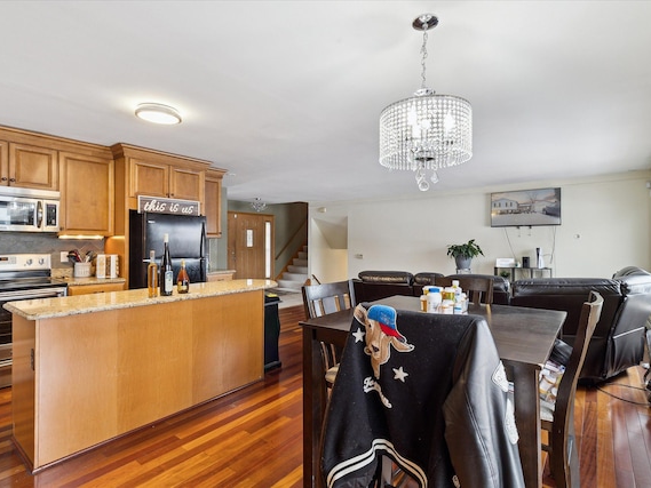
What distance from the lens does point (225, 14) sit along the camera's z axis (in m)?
1.66

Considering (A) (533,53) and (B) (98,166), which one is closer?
(A) (533,53)

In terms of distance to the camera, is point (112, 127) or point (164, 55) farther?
point (112, 127)

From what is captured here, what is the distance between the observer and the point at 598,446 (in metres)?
2.11

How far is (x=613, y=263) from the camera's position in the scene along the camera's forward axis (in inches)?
211

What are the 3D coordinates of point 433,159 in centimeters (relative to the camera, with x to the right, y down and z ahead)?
(70, -55, 232)

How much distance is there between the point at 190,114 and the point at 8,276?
2.37m

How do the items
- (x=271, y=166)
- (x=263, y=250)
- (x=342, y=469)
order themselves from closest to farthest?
(x=342, y=469)
(x=271, y=166)
(x=263, y=250)

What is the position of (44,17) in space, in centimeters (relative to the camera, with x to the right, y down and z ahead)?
(-131, -106, 171)

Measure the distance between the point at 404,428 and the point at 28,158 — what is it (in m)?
4.04

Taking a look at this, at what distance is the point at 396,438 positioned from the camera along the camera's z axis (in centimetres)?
119

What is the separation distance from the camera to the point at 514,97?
2.54m

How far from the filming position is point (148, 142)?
3688mm

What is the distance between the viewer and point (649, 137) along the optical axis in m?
3.44

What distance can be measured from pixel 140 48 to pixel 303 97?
1050mm

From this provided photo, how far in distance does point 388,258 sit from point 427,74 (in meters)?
5.73

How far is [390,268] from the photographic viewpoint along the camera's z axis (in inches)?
304

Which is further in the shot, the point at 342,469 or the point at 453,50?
the point at 453,50

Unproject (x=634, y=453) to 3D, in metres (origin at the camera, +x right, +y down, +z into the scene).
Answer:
(1.80, 1.22, 2.03)

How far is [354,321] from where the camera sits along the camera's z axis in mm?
1252

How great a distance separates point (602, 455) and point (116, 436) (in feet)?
9.45

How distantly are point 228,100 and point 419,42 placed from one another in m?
1.44

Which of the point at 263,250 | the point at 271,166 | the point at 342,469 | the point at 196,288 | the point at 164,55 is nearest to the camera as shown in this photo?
the point at 342,469
